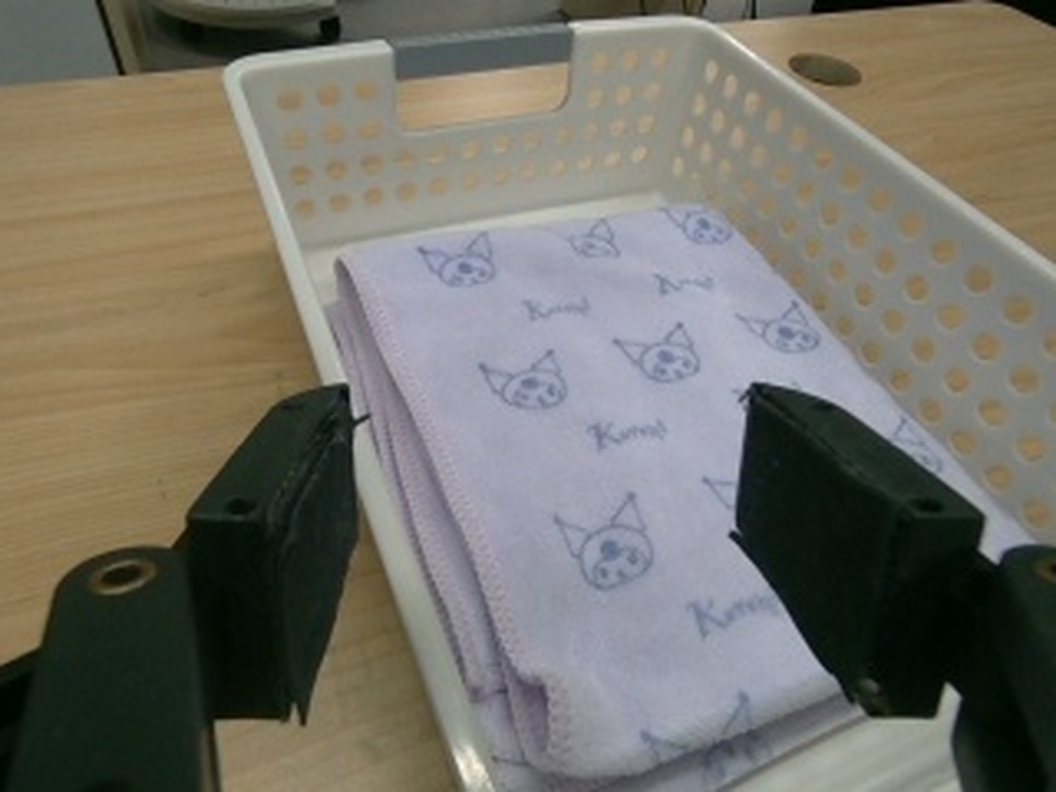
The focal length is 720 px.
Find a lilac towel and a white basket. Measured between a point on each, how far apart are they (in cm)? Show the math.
Lilac towel: at (559, 348), depth ≈ 24.5 cm
White basket: at (1021, 367), depth ≈ 21.7 cm
Gap across the image ≈ 13.8 cm
Depth gap = 24.5 − 21.7 = 2.8 cm
Distance = √(gap across the image² + depth gap²) = √(13.8² + 2.8²) = 14.1 cm
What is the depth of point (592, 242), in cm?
28.0
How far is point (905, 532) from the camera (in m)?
0.069
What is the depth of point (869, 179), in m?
0.253
